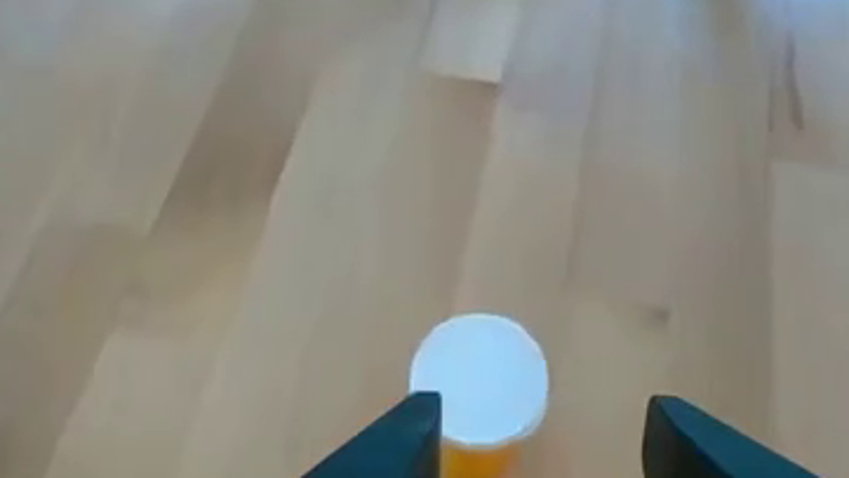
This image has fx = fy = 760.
How about the white cap at <478, 361>, does it exceed 2.7 inches across? Reply YES or NO.

NO.

